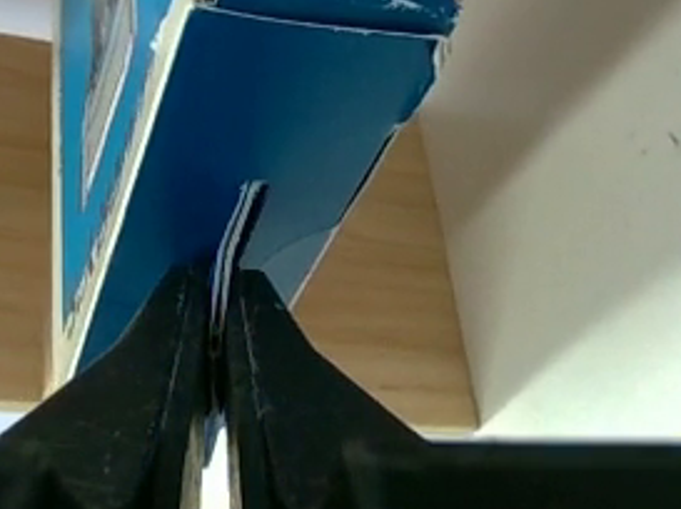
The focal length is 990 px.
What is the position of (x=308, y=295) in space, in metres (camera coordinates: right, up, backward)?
(-0.017, -0.020, -0.495)

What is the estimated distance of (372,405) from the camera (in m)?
0.093

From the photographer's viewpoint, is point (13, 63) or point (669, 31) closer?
point (669, 31)

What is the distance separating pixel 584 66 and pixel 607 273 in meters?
0.094

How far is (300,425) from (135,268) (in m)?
0.058

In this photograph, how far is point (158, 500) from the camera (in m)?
0.078

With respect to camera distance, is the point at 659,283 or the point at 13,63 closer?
the point at 659,283

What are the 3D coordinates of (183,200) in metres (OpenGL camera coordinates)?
(-0.021, 0.007, -0.127)

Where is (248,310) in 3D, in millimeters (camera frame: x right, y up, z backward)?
(-11, -7, -121)

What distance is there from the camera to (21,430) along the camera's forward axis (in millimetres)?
84

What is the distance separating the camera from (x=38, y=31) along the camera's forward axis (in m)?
0.515

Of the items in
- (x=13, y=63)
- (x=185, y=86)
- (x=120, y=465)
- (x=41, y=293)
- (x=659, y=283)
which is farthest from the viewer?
(x=13, y=63)

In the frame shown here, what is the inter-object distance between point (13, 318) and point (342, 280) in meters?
0.167

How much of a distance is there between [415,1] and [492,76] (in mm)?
415

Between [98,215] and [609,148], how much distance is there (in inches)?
12.72

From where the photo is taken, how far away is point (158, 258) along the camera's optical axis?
0.136 meters

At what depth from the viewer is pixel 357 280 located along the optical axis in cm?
51.2

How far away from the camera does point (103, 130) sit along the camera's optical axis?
0.149 meters

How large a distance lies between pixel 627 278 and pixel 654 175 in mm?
43

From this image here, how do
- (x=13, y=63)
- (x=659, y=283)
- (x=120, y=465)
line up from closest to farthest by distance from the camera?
1. (x=120, y=465)
2. (x=659, y=283)
3. (x=13, y=63)

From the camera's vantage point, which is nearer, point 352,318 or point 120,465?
point 120,465

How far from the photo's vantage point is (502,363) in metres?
0.489

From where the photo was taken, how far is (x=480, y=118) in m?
0.524
